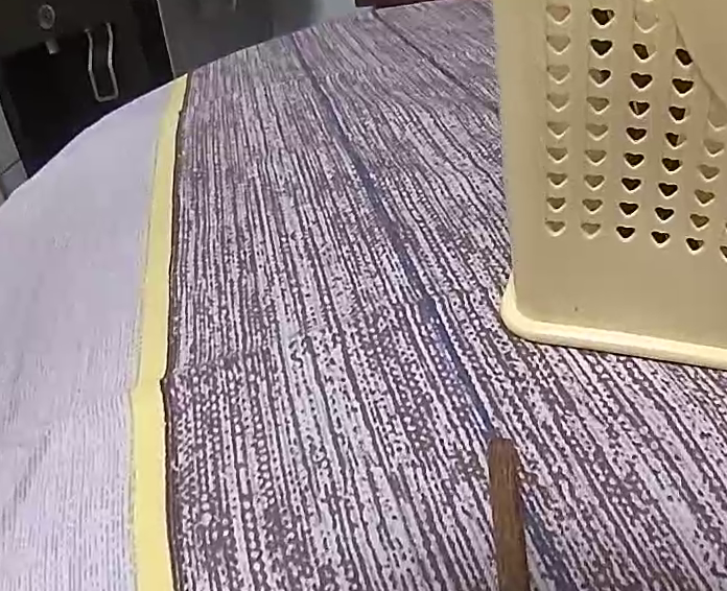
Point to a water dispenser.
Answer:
(52, 23)

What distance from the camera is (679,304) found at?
0.510 ft

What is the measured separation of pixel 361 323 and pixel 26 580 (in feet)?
0.406

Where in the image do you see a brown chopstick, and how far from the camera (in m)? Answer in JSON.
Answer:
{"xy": [507, 522], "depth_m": 0.134}

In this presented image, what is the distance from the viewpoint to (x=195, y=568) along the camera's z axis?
0.139 metres

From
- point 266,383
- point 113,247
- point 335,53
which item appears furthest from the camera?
point 335,53

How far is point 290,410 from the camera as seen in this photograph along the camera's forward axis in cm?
17.5

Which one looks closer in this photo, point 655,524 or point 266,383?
point 655,524

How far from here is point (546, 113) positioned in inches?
5.42

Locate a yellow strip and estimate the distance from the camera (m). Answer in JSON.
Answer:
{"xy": [150, 419], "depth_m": 0.183}

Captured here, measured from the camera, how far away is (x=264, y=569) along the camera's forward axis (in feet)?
0.446

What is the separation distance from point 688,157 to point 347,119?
0.746 ft

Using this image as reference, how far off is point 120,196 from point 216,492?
8.17 inches

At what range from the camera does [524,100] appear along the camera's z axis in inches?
5.44

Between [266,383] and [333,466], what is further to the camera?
[266,383]

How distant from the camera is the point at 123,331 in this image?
0.222 m

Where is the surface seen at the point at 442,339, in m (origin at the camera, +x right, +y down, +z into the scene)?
(0.023, 0.013, 0.185)

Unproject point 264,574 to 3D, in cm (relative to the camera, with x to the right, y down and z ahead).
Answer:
(-2.4, 6.1, 13.5)

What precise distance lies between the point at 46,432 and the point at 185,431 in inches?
2.17

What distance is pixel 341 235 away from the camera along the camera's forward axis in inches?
9.50
